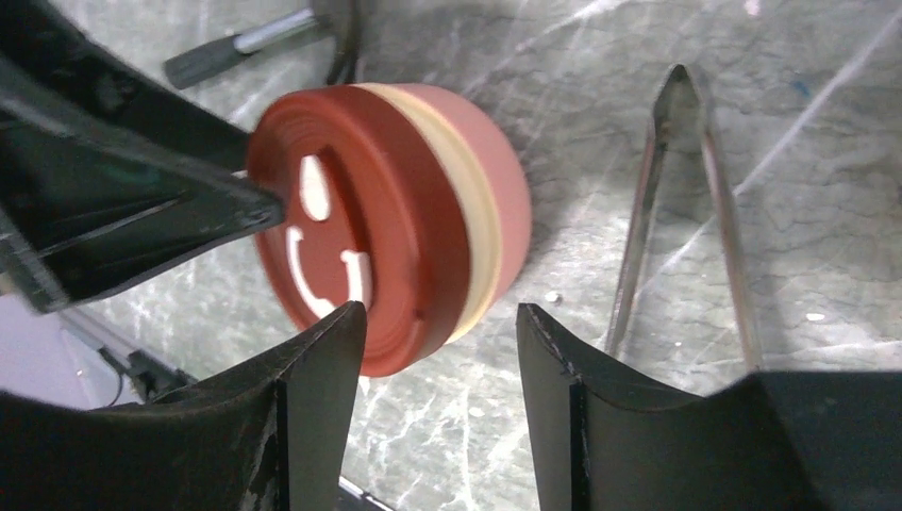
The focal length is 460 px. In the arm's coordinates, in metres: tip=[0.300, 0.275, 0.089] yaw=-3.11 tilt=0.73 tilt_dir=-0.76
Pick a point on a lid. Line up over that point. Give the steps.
Lid: at (367, 245)
Going straight down, the gripper lands at: (477, 285)
Offset right in the image ≈ -0.035 m
Offset up in the image ≈ 0.014 m
Image right, in the arm's axes = (cos(yaw), sin(yaw)) = (cos(-3.11), sin(-3.11)) = (-1.000, -0.032)
Image up, in the arm's axes = (-sin(yaw), cos(yaw)) = (0.032, -1.000)
Move = offset right × image right + offset up × image up = -0.035 × (-1.000, -0.032) + 0.014 × (0.032, -1.000) = (0.035, -0.013) m
Goal = tip + move = (0.300, 0.275) + (0.035, -0.013) = (0.335, 0.262) m
Distance to move = √(0.035² + (-0.013)²) = 0.037 m
Lined up before moving (within 0.02 m)? 0.037 ≥ 0.02, so no
